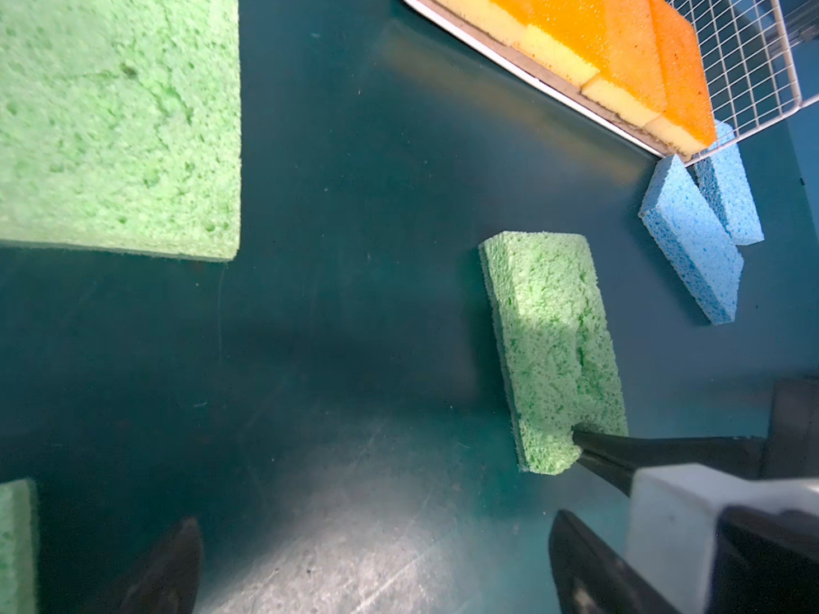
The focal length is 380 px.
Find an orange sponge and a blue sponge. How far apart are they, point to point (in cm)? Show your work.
Orange sponge: at (682, 126), depth ≈ 28.4 cm
Blue sponge: at (682, 223), depth ≈ 29.3 cm
Gap across the image ≈ 6.8 cm
Depth gap = 29.3 − 28.4 = 0.9 cm
Straight-line distance = √(gap across the image² + depth gap²) = √(6.8² + 0.9²) = 6.9 cm
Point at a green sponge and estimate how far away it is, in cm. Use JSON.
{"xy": [555, 344], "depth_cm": 19.2}
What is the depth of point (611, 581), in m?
0.069
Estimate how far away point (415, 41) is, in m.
0.213
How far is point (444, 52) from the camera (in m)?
0.222
